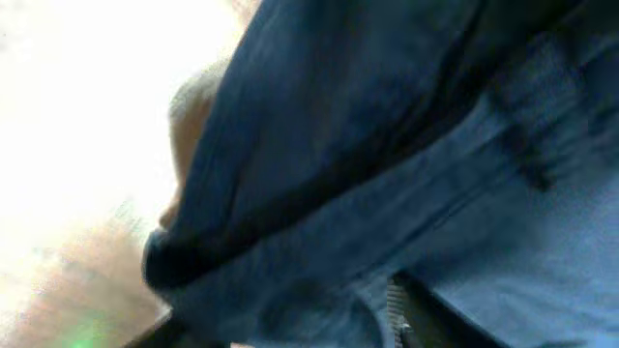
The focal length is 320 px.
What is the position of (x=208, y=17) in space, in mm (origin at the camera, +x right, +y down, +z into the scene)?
(-21, -31, 62)

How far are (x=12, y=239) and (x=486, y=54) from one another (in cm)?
12.4

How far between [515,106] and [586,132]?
2.4cm

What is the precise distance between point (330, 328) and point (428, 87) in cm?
7.7

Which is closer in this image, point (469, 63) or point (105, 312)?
point (469, 63)

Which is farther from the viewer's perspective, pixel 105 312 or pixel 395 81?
pixel 105 312

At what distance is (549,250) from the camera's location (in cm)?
9.5

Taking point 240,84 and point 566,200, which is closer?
point 240,84

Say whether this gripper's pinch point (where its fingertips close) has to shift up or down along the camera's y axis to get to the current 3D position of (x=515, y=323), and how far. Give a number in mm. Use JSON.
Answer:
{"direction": "down", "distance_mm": 21}

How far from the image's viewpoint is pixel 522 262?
96mm

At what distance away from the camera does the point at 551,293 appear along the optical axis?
10.4 cm

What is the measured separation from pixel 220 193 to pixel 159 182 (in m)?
0.015

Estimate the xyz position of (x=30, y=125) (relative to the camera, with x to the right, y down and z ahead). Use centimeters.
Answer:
(-6.0, -1.1, 6.6)

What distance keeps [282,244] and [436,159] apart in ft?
0.147

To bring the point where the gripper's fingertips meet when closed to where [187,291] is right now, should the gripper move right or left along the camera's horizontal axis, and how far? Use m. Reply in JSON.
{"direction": "left", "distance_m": 0.029}

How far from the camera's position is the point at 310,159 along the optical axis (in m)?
0.075

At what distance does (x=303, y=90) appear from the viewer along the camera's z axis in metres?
0.069

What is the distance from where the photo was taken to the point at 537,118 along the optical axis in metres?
0.077

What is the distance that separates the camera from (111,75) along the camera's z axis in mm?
63

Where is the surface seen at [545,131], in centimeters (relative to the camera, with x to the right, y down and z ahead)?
(6.0, -1.1, 7.9)

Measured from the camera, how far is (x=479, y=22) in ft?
0.221

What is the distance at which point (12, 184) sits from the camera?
0.238 feet

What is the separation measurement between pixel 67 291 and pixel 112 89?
0.212ft

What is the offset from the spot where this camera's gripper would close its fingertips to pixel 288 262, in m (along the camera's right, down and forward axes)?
(-0.005, -0.010, -0.012)

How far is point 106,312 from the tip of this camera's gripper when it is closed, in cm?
6.3
